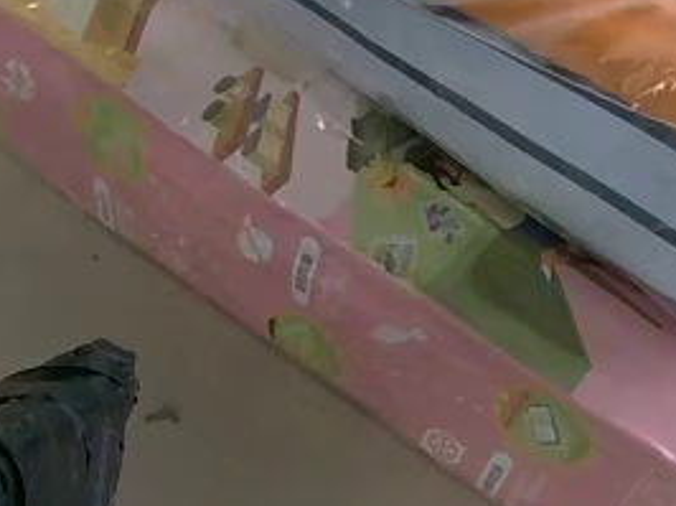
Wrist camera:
* **the pink box at 316,255 depth estimate:** 21.6 centimeters
* **farther target (the surface at 585,451, the surface at 336,395):** the surface at 336,395
* **the pink box at 316,255–the surface at 585,451 distance:** 6.9 centimeters
* **the surface at 616,349 distance from lens:** 19.6 centimeters
